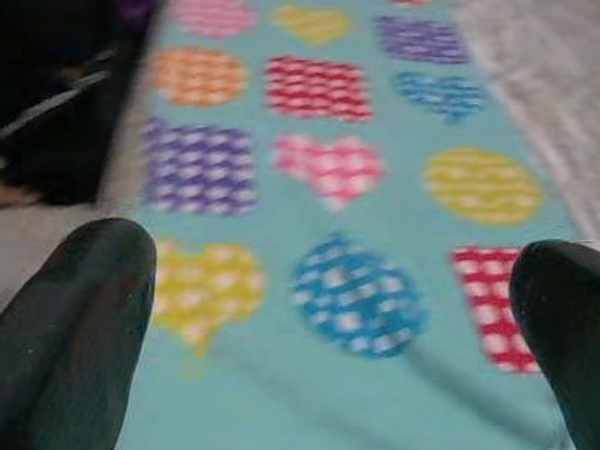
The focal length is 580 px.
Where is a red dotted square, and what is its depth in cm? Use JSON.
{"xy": [485, 269], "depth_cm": 57.5}
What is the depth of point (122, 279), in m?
0.084
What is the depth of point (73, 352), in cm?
6.6
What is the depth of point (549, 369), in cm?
9.2
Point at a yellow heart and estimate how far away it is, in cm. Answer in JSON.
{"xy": [316, 26], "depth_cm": 90.2}
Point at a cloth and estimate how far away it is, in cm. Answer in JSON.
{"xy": [342, 402], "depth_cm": 44.7}
